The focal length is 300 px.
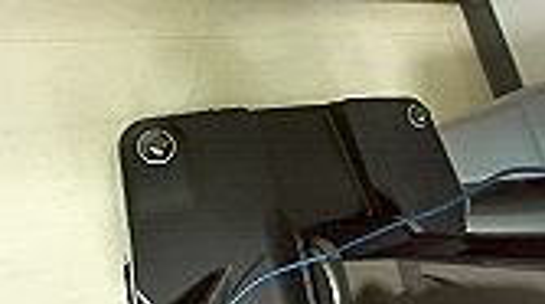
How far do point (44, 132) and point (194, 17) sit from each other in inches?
18.90

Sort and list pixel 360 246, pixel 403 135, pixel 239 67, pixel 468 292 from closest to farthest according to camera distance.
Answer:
pixel 468 292
pixel 360 246
pixel 403 135
pixel 239 67

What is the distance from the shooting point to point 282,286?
1.380 feet

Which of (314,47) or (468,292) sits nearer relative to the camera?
(468,292)

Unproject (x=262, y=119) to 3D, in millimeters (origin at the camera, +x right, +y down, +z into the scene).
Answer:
(-19, -63, 568)

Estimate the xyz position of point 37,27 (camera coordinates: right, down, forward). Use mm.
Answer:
(-555, -294, 704)

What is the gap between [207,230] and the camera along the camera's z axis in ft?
1.433

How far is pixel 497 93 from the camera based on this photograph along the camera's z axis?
1221 mm

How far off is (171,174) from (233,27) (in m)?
0.597

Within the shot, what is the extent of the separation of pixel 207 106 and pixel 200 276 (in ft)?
1.613

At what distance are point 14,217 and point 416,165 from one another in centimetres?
82.6

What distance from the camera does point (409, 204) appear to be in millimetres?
565

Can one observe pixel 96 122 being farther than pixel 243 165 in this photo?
Yes

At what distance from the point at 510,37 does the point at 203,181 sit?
131.8cm

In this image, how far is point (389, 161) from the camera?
1.919 ft

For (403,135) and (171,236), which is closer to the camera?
(171,236)

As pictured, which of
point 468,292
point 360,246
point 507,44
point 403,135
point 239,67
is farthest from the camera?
point 507,44

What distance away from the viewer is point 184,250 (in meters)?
0.422

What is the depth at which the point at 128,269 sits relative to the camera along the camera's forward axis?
402mm

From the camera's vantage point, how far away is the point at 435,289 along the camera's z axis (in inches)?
9.52

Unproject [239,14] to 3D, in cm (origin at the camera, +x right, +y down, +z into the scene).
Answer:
(-9.9, -41.8, 90.4)

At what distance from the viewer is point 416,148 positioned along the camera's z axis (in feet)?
2.048
